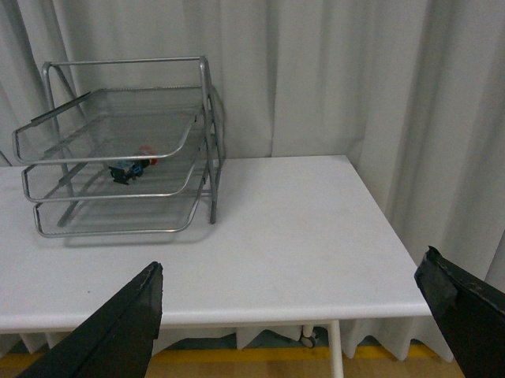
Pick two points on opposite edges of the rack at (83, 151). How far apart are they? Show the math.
Physical size ≈ 39.5 cm
Opposite edges: (14, 151), (222, 142)
Apparent size = √((222 − 14)² + (151 − 142)²) = 208 px
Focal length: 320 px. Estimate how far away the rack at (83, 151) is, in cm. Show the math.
Depth = focal length × physical size / apparent size = 320 × 39.5 / 208 = 60.8 cm
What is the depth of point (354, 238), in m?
0.53
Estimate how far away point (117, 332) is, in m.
0.07
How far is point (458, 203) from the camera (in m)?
0.75
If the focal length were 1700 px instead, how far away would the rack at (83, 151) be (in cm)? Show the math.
Depth = focal length × physical size / apparent size = 1700 × 39.5 / 208 = 322.8 cm
